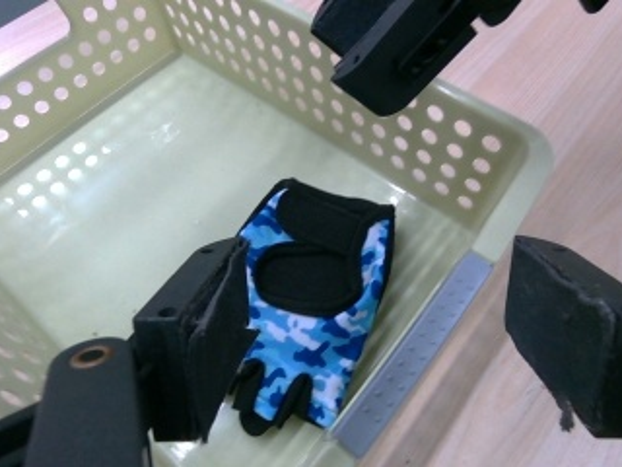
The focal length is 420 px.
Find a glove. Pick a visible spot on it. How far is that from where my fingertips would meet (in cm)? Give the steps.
Where the fingertips would meet: pixel (382, 261), depth ≈ 11.4 cm
Glove: pixel (319, 234), depth ≈ 21.6 cm
Ahead = object depth − fingertip depth = 21.6 − 11.4 = 10.2 cm
Right of the fingertips ≈ -2.3 cm
Down from the fingertips ≈ -0.7 cm
Total distance = √(ahead² + right² + down²) = √(10.2² + (-2.3)² + (-0.7)²) = 10.5 cm
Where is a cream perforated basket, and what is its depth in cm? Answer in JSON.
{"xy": [113, 156], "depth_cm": 27.8}
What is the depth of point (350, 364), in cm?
18.9
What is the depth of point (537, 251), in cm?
8.9
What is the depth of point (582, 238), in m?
0.244
